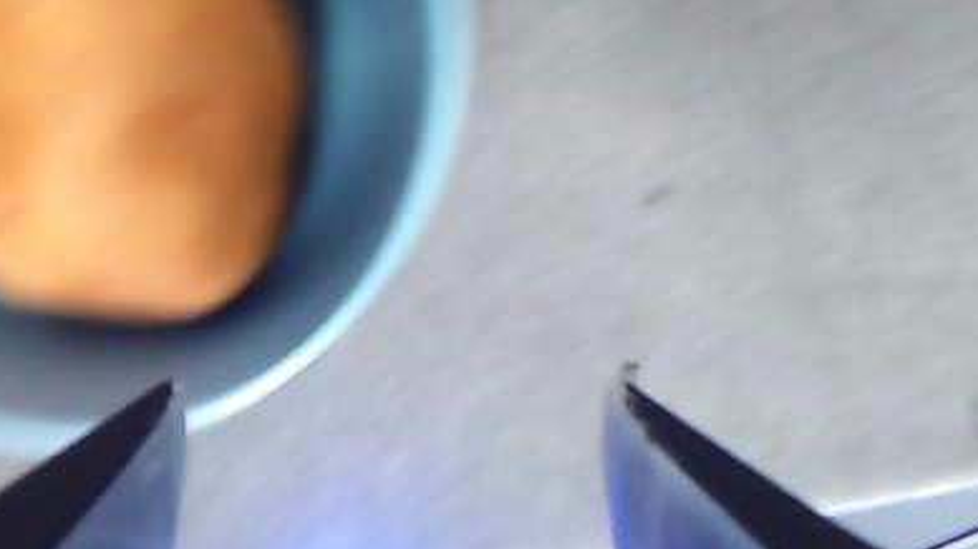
| the potato near (x=81, y=26) sideways distance from gripper | 1.9 inches left |
| TCP advance needed to reach the potato near (x=81, y=26) | 1.9 inches |
| the potato near (x=81, y=26) vert. offset from the gripper axis, wrist cam | 1.4 inches up |
